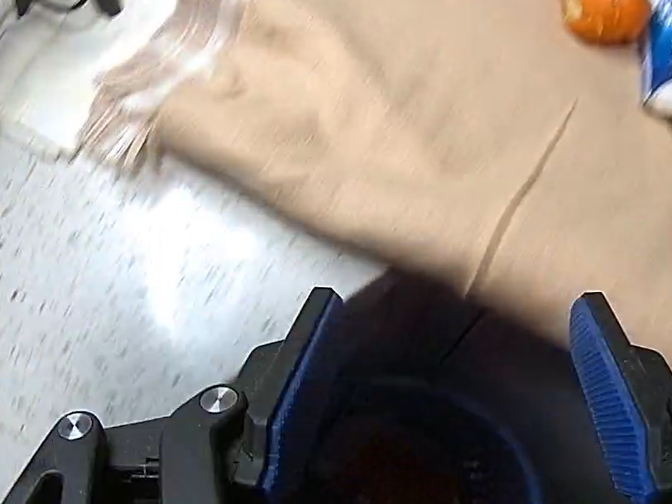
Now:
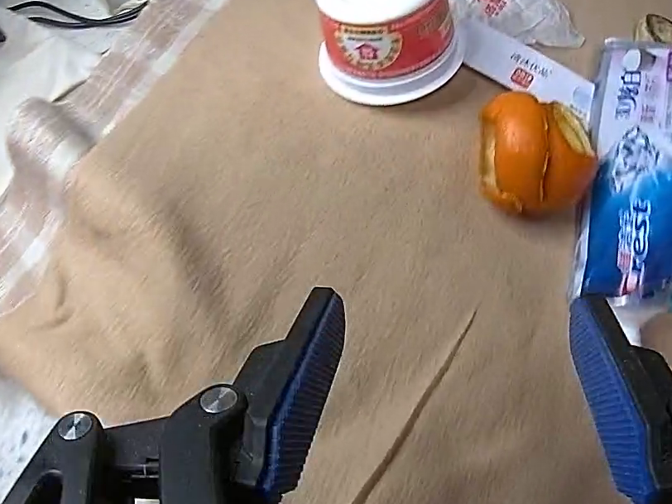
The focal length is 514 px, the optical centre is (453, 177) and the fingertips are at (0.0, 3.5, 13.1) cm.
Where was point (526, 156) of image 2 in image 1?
out of view
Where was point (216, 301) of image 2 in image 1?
[379, 77]
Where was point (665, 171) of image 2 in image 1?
out of view
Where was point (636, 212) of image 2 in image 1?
out of view
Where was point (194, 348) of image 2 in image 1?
[363, 108]
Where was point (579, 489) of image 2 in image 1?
out of view
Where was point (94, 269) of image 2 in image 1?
[267, 60]
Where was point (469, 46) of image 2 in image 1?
out of view
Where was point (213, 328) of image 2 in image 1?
[379, 94]
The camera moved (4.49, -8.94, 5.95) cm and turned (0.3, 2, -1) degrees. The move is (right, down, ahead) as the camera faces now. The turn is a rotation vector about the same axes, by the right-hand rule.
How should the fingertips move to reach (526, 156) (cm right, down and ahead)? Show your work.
Match in image 1: out of view, so can't triangulate
Depth ~ 19.9 cm
Right of the camera = (x - centre x) * depth / focal length = (526 - 453) * 19.9 / 514 = 2.8 cm
Down from the camera = (y - centre y) * depth / focal length = (156 - 177) * 19.9 / 514 = -0.8 cm
Offset = (right, down, depth) - fingertips = (2.8, -0.8, 19.9) - (0.0, 3.5, 13.1) = (2.8, -4.3, 6.8) cm
Would the fingertips close on that exact spot? no
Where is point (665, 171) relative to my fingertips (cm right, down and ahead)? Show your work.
Match in image 1: out of view, so can't triangulate
Depth ~ 19.7 cm
Right of the camera ~ 8.6 cm
Down from the camera ~ -0.2 cm
Offset = (right, down, depth) - fingertips = (8.6, -0.2, 19.7) - (0.0, 3.5, 13.1) = (8.6, -3.7, 6.6) cm
Would the fingertips close on that exact spot? no
